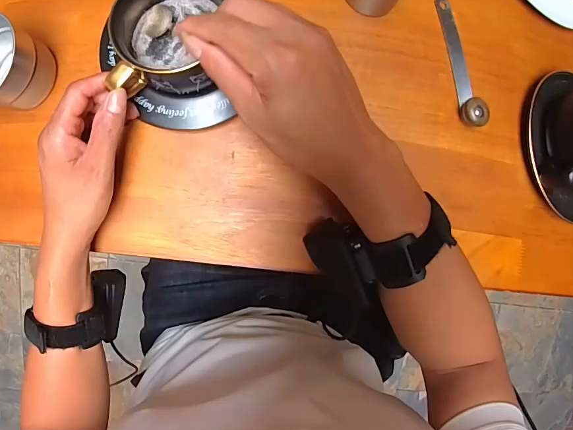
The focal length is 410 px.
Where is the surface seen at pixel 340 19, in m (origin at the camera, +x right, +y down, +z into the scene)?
(0.056, -0.167, 0.321)

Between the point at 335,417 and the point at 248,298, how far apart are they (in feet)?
0.894

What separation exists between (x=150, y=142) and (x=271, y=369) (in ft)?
0.690

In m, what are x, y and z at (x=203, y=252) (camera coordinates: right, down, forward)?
(-0.068, 0.031, 0.327)

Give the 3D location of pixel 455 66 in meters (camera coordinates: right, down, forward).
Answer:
(0.160, -0.132, 0.325)

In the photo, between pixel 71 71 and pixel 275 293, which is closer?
pixel 71 71

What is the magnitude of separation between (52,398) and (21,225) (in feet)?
0.542

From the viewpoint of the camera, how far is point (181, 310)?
1.681 ft

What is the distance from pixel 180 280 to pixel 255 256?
239mm

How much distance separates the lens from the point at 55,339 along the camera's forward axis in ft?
0.905

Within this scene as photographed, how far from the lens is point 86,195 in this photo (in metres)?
0.258

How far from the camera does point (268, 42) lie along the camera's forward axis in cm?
19.0

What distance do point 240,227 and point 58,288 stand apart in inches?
6.04

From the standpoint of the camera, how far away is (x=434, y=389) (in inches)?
12.46

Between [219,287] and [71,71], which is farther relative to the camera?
[219,287]

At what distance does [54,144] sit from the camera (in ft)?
0.802

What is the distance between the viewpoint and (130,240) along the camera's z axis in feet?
1.064

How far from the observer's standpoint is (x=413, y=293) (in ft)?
0.968

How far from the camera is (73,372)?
0.287 metres

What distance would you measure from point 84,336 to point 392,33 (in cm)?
37.4
